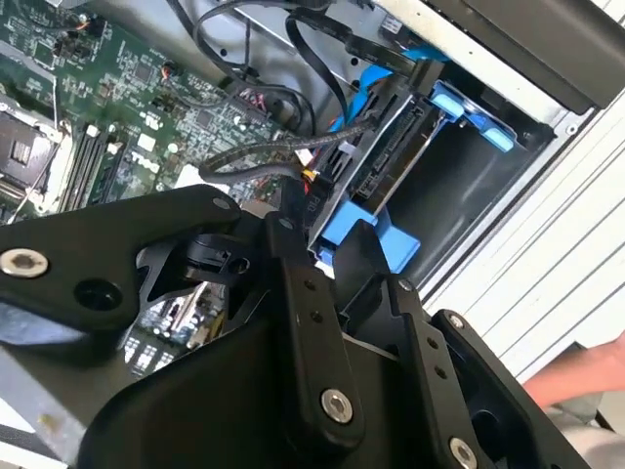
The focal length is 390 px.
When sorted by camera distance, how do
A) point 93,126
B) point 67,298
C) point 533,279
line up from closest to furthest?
point 67,298, point 93,126, point 533,279

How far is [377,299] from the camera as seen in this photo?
0.391 ft

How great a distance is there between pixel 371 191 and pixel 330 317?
13.9 centimetres

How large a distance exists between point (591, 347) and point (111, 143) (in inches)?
26.73

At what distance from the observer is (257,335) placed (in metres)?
0.08

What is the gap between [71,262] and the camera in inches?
2.82

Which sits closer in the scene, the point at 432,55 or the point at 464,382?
the point at 464,382

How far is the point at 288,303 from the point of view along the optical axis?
0.274 feet

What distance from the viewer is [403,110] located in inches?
7.88

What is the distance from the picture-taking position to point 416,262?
0.811 ft

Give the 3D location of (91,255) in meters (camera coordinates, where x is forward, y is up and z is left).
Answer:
(0.075, -0.004, 0.043)

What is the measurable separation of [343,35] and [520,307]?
0.36 metres

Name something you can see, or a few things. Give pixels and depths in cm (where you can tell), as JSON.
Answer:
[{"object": "black braided wire", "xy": [256, 173]}, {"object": "disk", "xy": [399, 157], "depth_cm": 20.6}]

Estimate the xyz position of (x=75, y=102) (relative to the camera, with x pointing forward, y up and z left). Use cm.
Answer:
(33.0, 11.3, 20.3)

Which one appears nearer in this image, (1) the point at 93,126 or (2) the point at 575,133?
(2) the point at 575,133

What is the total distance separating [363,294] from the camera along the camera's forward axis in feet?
0.42

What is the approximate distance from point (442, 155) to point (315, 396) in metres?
0.26

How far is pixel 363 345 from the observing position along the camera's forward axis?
0.09 metres
